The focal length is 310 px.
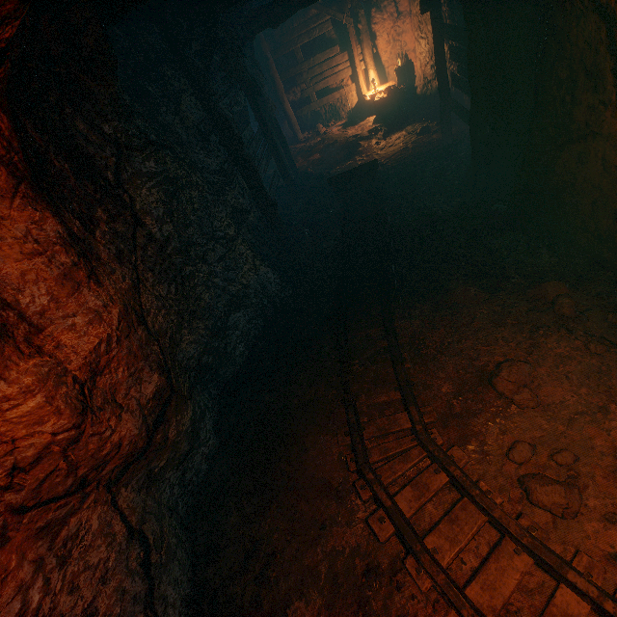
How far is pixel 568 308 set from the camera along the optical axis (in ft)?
11.7

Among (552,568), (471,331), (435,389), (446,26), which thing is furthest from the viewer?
(446,26)

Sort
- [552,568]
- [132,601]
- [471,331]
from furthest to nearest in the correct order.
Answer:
[471,331]
[132,601]
[552,568]

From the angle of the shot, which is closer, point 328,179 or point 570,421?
point 570,421

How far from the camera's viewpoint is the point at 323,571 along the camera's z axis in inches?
121

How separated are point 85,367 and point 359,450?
9.21ft

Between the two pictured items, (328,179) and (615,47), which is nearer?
(615,47)

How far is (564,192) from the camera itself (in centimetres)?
401

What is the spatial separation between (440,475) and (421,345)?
1653 millimetres

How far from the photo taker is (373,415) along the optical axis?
379 centimetres

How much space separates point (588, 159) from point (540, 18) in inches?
71.1

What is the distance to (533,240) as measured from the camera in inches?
179

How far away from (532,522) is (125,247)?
4781 millimetres

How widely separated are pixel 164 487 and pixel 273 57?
45.2 ft

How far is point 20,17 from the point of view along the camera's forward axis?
167 cm

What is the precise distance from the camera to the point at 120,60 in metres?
4.32

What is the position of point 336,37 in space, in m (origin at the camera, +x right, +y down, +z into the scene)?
(1.03, -9.79, 11.12)

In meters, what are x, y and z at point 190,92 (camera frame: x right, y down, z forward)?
(-2.10, -3.85, 5.49)

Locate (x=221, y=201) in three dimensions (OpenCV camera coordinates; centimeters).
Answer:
(-167, -206, 592)

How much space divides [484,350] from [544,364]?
59cm

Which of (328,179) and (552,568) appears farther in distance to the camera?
(328,179)

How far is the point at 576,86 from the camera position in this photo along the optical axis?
342cm

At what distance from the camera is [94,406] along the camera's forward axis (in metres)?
2.55
